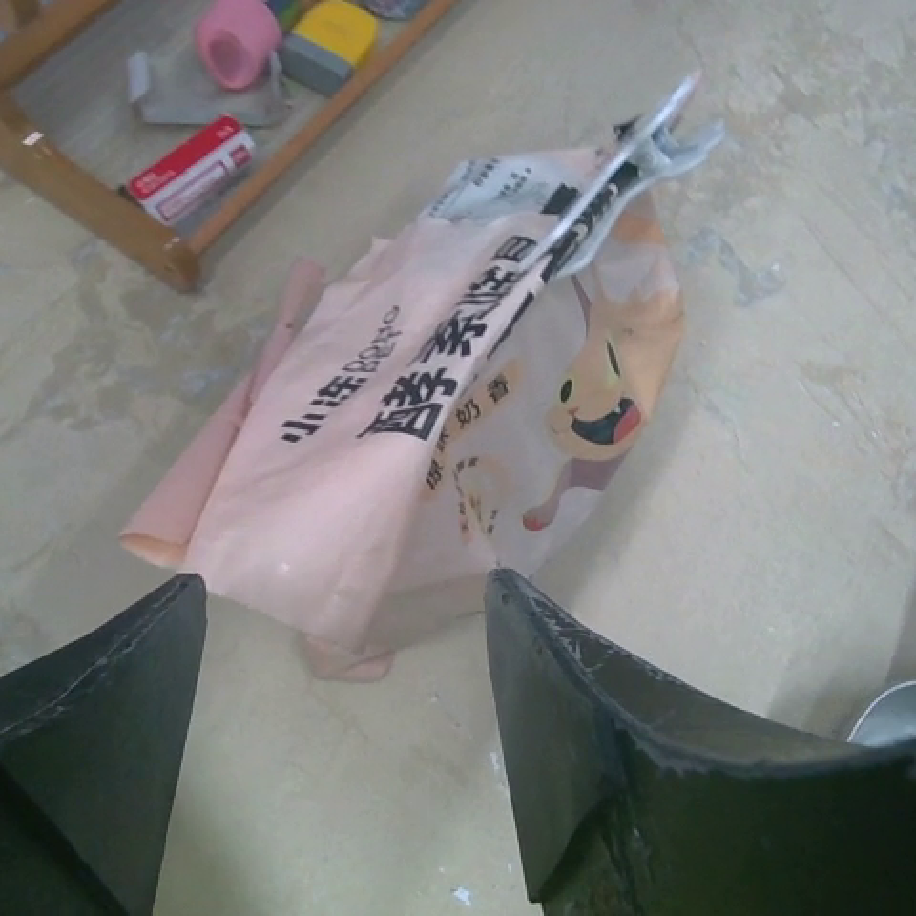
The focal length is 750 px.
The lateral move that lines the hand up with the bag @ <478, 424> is 3.7 centimeters right.
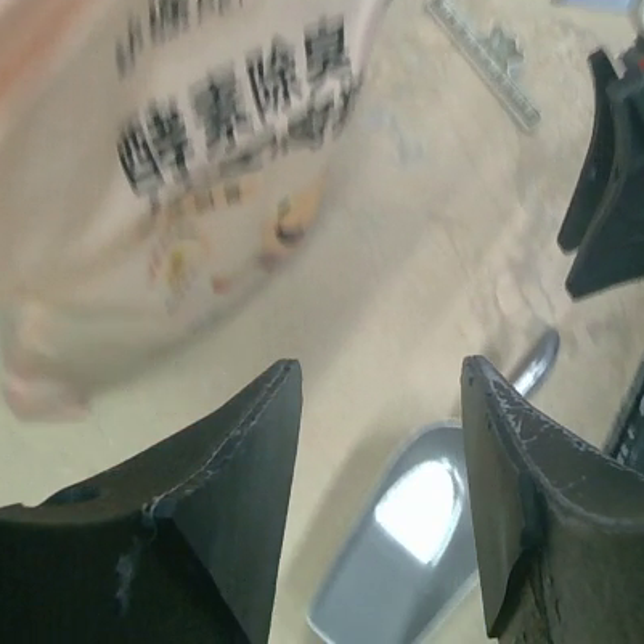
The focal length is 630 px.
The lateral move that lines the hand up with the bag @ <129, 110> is 7.3 centimeters left.
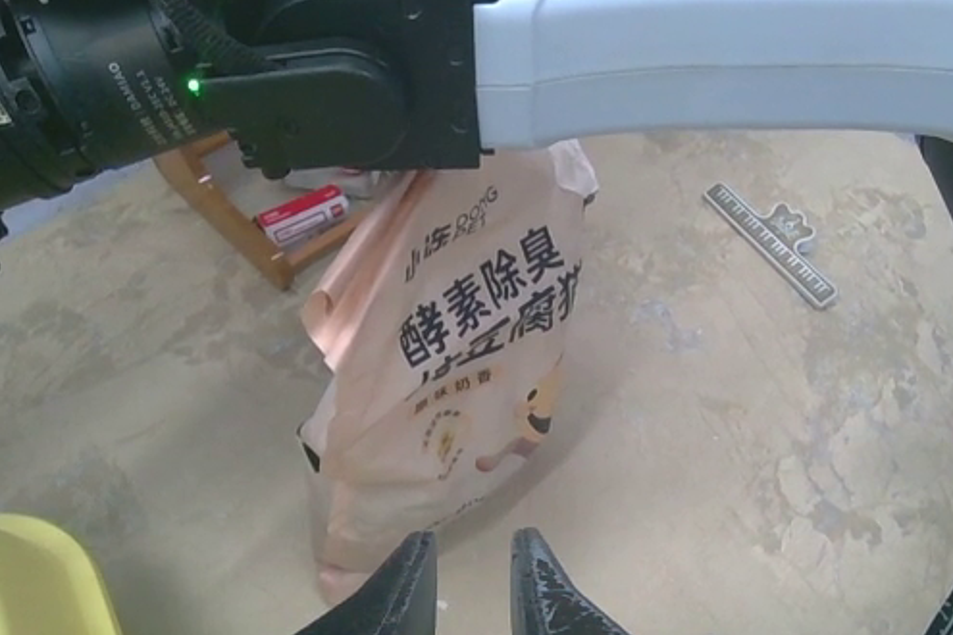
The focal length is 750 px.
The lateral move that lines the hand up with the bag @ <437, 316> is 2.3 centimeters left.
